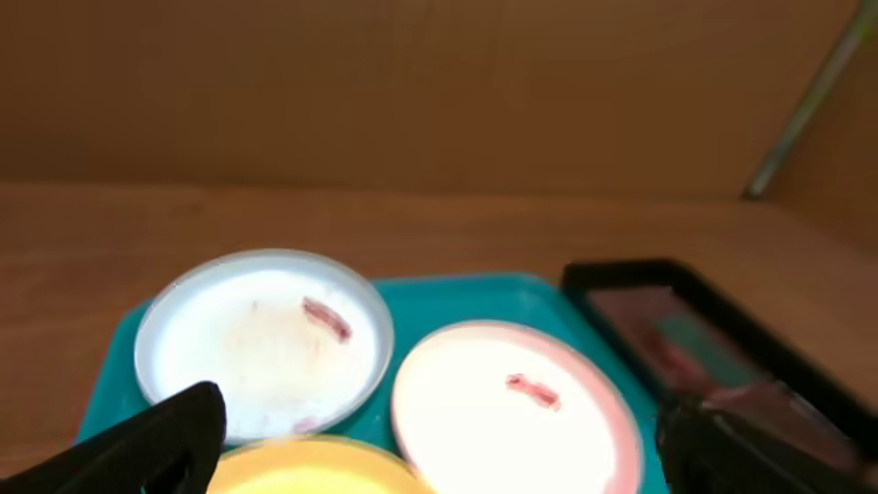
### How far should the end effector advance along its axis to be level with the wet tray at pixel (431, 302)?
Estimated 31.0 cm.

### How far should the hand move laterally to line up with the wet tray?
Something like 1.0 cm left.

### How far in front of the tool tip does the white plate at pixel (214, 336) sit along the gripper's axis, ignoring sideways offset?
20.9 cm more.

### How far is the white plate at pixel (214, 336) laterally from where the fingertips are?
Roughly 17.7 cm left.

